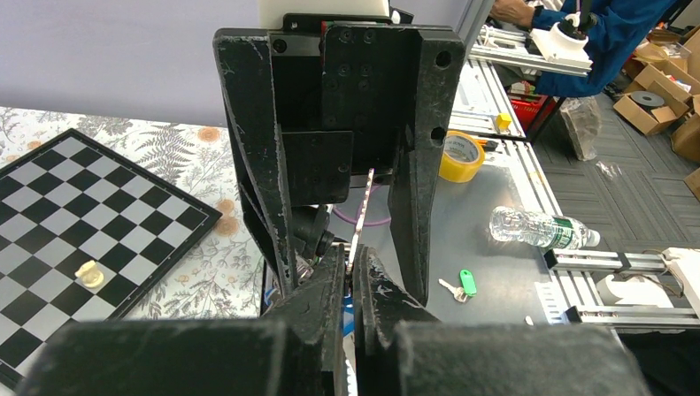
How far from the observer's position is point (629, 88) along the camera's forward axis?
2.773 meters

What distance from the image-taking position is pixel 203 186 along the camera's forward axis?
0.664 meters

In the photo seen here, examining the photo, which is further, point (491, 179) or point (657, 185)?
point (657, 185)

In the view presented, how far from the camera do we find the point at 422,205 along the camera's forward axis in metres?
0.169

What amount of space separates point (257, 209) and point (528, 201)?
734mm

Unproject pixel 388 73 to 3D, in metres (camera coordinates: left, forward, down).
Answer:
(-0.017, 0.172, -0.056)

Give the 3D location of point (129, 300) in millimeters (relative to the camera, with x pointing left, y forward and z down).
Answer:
(294, 508, 136)

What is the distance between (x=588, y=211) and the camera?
1.963 m

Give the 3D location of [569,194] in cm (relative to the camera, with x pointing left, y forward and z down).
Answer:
(-119.1, 202.0, -1.7)

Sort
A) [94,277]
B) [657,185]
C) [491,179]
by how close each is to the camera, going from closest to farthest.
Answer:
1. [94,277]
2. [491,179]
3. [657,185]

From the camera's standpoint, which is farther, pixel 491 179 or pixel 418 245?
pixel 491 179

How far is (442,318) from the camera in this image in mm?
589

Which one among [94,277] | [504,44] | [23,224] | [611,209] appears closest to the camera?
[94,277]

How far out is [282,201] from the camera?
160 mm

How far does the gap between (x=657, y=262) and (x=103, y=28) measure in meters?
1.074

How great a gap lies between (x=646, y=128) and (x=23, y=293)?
322.7cm

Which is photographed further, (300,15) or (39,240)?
(39,240)

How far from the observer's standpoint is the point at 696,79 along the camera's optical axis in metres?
2.628

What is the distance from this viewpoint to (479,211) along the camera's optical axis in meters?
0.743

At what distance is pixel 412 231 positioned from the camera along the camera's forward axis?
0.169 meters

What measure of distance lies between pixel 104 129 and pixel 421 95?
72.0cm

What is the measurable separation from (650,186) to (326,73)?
2.730 meters

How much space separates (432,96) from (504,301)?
22.08 inches
